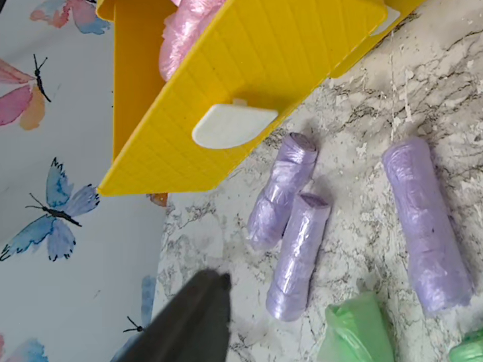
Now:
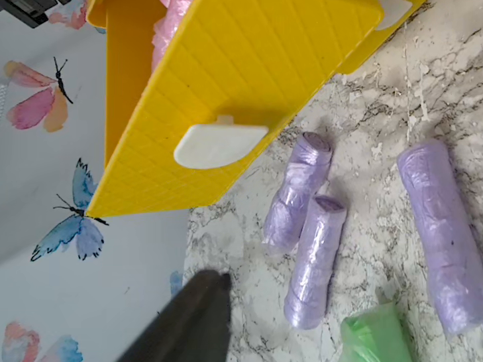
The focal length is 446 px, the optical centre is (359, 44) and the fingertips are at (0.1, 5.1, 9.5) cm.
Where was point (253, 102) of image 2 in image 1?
[266, 88]
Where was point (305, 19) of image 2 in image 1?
[323, 14]
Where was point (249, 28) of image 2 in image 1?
[275, 19]
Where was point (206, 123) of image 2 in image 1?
[225, 104]
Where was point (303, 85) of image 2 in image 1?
[312, 75]
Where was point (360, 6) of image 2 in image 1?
[369, 5]
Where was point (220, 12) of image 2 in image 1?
[254, 2]
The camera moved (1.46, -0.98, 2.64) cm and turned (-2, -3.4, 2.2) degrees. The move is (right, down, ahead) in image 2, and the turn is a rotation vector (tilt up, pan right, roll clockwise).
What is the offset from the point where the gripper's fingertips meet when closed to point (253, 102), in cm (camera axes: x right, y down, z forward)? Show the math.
Match in image 1: (266, 88)
Lens distortion: small
Without the rotation = (266, 88) rotated by (2, 3.4, -2.2) degrees = (295, 75)
Disparity in x = 295 - 253 = 42 px
Pixels from centre = 295 - 359 = -64 px
Depth = (focal length × move right - pixels from centre × move ahead) / disparity = (446 × 1.46 - (-64) × 2.64) / 42 = (651.16 - (-168.96)) / 42 = 820.12 / 42 = 19.5 cm
Right of the camera = (x - centre x) × depth / focal length = (253 - 359) × 19.5 / 446 = -4.6 cm
Down from the camera = (y - centre y) × depth / focal length = (102 - 44) × 19.5 / 446 = 2.5 cm
Offset = (right, down, depth) - fingertips = (-4.6, 2.5, 19.5) - (0.1, 5.1, 9.5) = (-4.7, -2.6, 10.0) cm
Between the fingers? no
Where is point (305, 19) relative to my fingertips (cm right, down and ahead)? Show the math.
Match in image 1: (323, 14)
Lens distortion: small
Without the rotation = (323, 14) rotated by (2, 3.4, -2.2) degrees = (348, -1)
Disparity in x = 348 - 305 = 43 px
Pixels from centre = 348 - 359 = -11 px
Depth = (focal length × move right - pixels from centre × move ahead) / disparity = (446 × 1.46 - (-11) × 2.64) / 43 = (651.16 - (-29.04)) / 43 = 680.2 / 43 = 15.8 cm
Right of the camera = (x - centre x) × depth / focal length = (305 - 359) × 15.8 / 446 = -1.9 cm
Down from the camera = (y - centre y) × depth / focal length = (19 - 44) × 15.8 / 446 = -0.9 cm
Offset = (right, down, depth) - fingertips = (-1.9, -0.9, 15.8) - (0.1, 5.1, 9.5) = (-2.0, -6.0, 6.3) cm
Between the fingers? no
